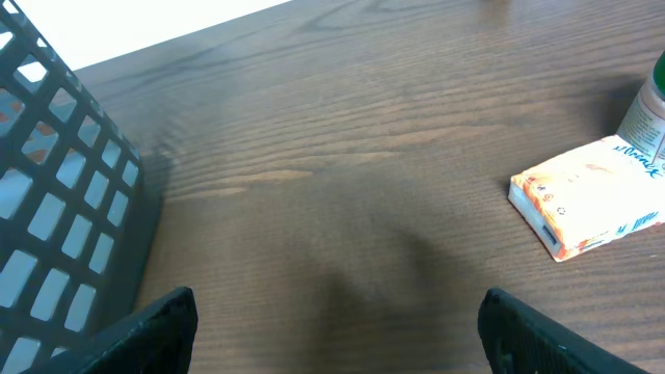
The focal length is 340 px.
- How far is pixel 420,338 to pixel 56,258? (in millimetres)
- 212 millimetres
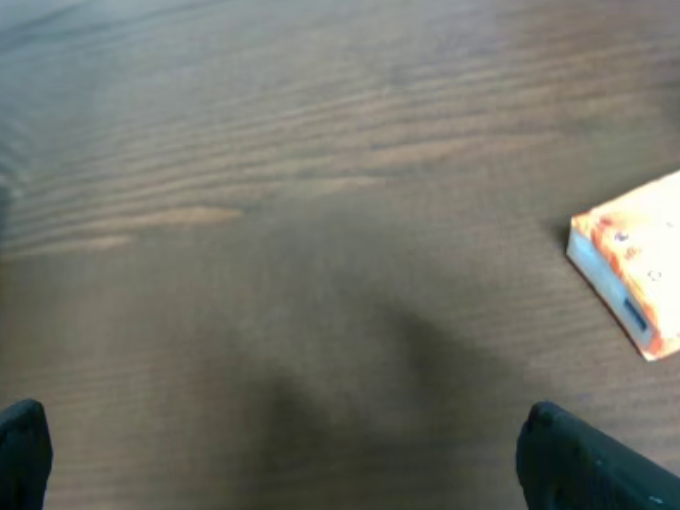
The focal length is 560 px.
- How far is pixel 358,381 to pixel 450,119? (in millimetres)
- 148 millimetres
